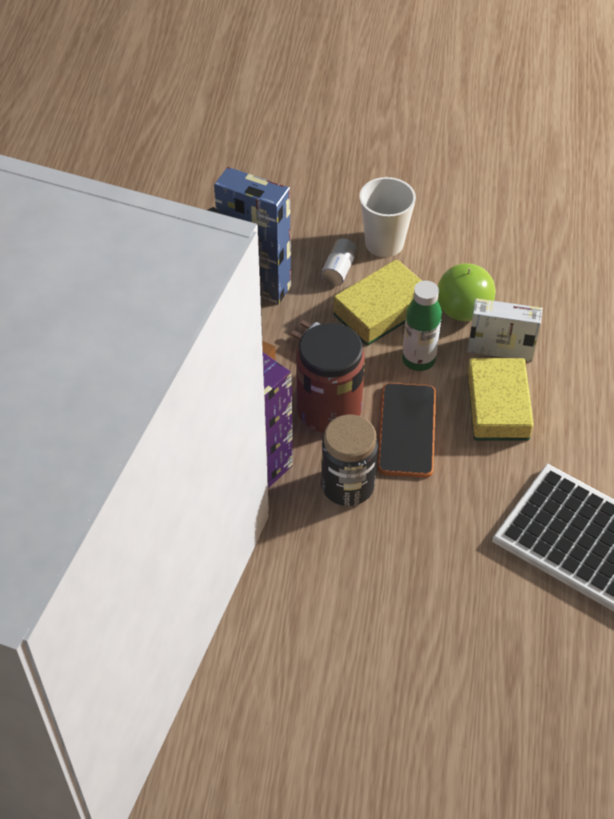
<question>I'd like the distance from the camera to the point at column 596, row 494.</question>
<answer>156 cm.</answer>
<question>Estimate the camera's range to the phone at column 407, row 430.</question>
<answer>163 cm.</answer>
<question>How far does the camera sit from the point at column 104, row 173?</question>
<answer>193 cm.</answer>
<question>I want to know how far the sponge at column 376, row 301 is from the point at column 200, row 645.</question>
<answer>54 cm.</answer>
